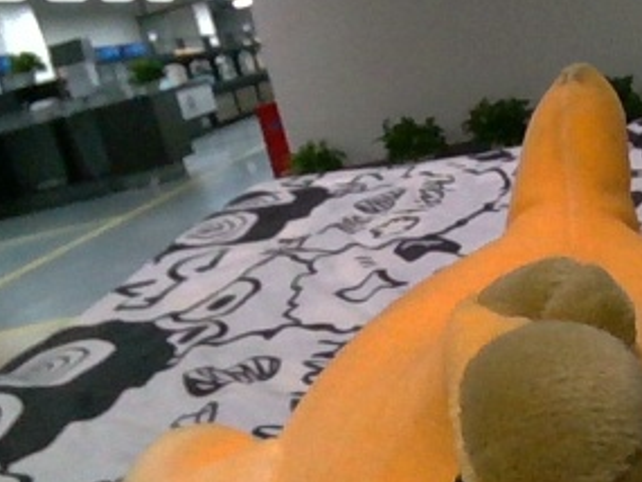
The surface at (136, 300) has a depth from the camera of 43 in.
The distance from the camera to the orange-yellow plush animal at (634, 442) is 3 in.
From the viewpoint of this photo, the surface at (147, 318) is 40 in away.
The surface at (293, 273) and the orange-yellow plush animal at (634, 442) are 37 in apart.
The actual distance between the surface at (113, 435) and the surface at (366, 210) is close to 25 in.
